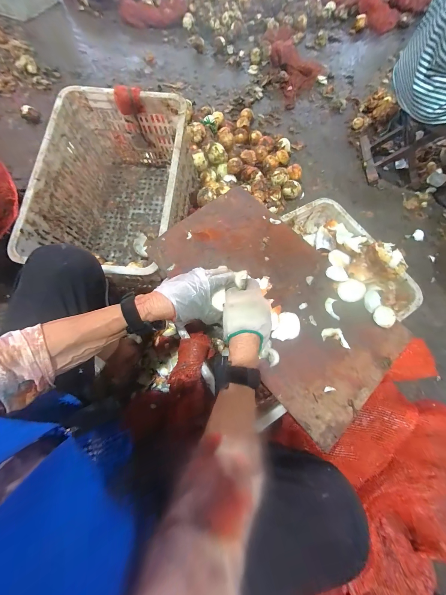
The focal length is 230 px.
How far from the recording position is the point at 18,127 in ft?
3.42

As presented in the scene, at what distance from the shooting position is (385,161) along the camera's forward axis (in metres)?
1.05

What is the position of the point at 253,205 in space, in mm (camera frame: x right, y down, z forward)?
(78, -229, 553)

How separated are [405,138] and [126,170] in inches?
49.17

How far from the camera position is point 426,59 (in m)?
0.86

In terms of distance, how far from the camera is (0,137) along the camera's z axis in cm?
103.2

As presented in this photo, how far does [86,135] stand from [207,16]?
147.9 cm

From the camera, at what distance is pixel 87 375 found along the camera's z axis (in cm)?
39.1

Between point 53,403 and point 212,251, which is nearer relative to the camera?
point 53,403

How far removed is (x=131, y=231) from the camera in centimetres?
83.8

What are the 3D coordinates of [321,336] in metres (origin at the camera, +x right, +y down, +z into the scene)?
(0.200, 0.079, 0.455)

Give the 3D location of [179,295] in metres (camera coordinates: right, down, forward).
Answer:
(-0.067, -0.004, 0.361)

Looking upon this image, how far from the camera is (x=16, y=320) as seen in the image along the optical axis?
33.8 centimetres

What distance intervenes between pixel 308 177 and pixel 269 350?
1.18m

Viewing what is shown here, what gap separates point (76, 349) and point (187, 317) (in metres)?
0.16

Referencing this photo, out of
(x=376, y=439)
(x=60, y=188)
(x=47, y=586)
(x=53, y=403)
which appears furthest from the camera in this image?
(x=60, y=188)

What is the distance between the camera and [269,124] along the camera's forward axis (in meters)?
1.12

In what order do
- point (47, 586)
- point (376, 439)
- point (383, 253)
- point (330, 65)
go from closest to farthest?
point (47, 586) < point (376, 439) < point (383, 253) < point (330, 65)

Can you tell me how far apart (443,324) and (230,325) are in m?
0.92

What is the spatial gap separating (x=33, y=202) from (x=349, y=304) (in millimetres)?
791

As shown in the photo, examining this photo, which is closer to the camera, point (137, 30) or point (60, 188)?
point (60, 188)

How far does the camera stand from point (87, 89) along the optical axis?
25.02 inches
